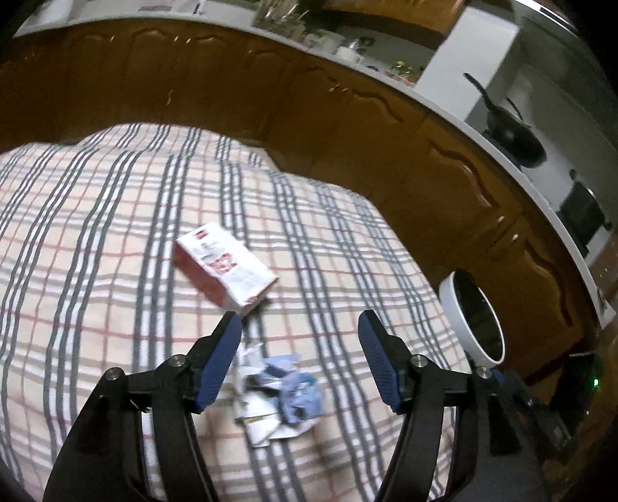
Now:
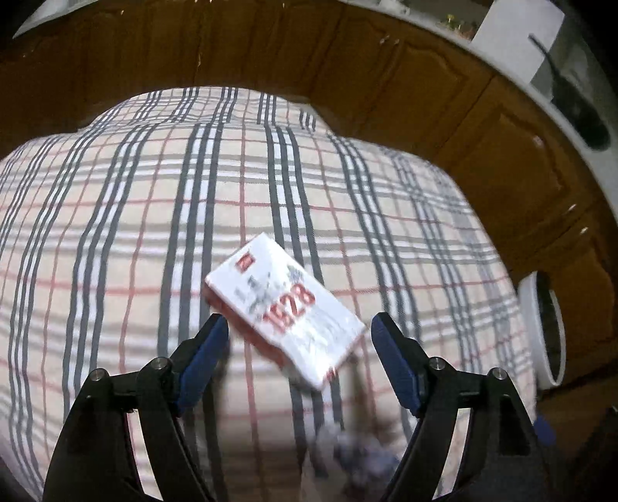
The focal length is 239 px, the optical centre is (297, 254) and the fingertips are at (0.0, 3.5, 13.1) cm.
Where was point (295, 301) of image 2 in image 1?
[231, 258]
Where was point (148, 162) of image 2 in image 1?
[136, 177]
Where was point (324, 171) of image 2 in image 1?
[259, 194]
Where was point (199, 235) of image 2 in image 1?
[171, 226]
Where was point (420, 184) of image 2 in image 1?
[339, 205]
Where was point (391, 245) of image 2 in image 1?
[306, 243]
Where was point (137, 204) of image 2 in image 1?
[128, 203]
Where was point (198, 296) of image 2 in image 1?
[168, 260]
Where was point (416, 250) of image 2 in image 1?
[328, 248]
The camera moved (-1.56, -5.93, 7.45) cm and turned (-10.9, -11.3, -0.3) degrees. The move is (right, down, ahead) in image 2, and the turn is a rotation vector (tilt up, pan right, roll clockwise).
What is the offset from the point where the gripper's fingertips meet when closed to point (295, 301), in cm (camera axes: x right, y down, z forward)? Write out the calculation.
In image 1: (231, 258)
Lens distortion: small
Without the rotation = (231, 258) rotated by (10.9, 11.3, 0.3) degrees = (279, 212)
Parallax in y = 212 − 301 = -89 px
Pixels from centre = 212 − 254 = -42 px
Depth = (focal length × move down − pixels from centre × move ahead) / parallax = (239 × (-5.93) − (-42) × 7.45) / (-89) = (-1417.27 − (-312.9)) / (-89) = -1104.37 / (-89) = 12.4 cm
Right of the camera = (x − centre x) × depth / focal length = (295 − 297) × 12.4 / 239 = -0.1 cm
Down from the camera = (y − centre y) × depth / focal length = (301 − 254) × 12.4 / 239 = 2.4 cm
From the fingertips = (right, down, depth) − fingertips = (-0.1, 2.4, 12.4) − (0.0, 3.5, 13.1) = (-0.1, -1.1, -0.7) cm
Would the fingertips close on that exact spot? maybe
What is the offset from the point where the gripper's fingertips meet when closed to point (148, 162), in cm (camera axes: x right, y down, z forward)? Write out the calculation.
In image 1: (136, 177)
Lens distortion: too large to triangulate
Depth by eye ≈ 17.2 cm
Right of the camera ≈ -13.3 cm
Down from the camera ≈ -8.2 cm
From the fingertips = (right, down, depth) − fingertips = (-13.3, -8.2, 17.2) − (0.0, 3.5, 13.1) = (-13.3, -11.7, 4.1) cm
Would the fingertips close on that exact spot? no
